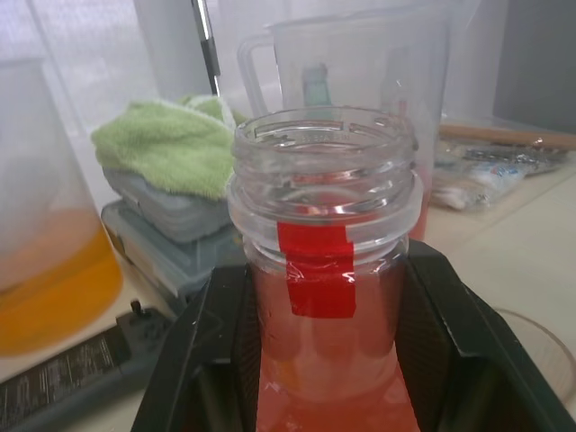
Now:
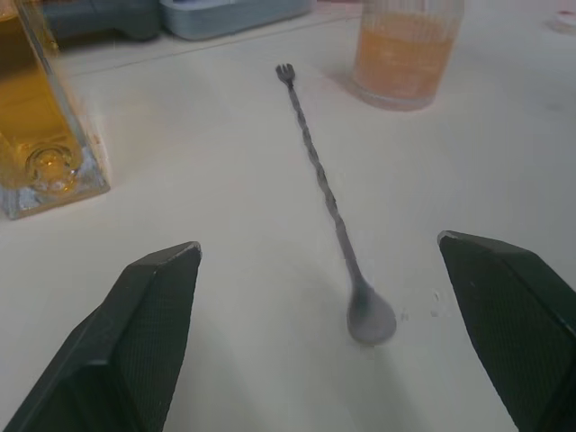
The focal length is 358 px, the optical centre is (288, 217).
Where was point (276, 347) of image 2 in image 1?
out of view
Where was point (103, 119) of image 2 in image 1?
out of view
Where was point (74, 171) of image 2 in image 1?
out of view
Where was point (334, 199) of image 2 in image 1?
out of view
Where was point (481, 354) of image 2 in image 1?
on the gripper
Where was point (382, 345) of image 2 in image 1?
out of view
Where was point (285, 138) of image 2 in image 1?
out of view
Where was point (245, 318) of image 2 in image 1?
out of view
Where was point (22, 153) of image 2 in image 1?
out of view
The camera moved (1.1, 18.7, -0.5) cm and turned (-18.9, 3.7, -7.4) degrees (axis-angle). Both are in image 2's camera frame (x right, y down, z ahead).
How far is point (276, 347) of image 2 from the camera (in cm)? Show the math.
In image 1: out of view, so can't triangulate
Depth by eye ≈ 13.8 cm
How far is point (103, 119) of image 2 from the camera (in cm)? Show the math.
In image 1: out of view, so can't triangulate
Depth by eye ≈ 25.0 cm
